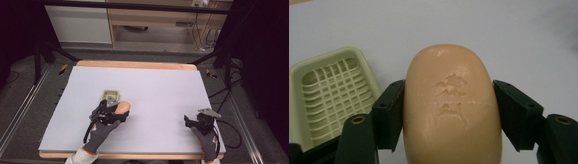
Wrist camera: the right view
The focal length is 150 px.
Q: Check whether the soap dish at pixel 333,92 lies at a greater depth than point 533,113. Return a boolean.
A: True
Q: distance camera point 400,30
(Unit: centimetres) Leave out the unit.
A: 25.9
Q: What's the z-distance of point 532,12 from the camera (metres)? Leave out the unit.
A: 0.304
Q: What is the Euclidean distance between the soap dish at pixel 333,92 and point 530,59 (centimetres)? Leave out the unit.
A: 28.5
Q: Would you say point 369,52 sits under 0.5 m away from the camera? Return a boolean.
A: True
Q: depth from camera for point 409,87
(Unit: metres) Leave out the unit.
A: 0.087
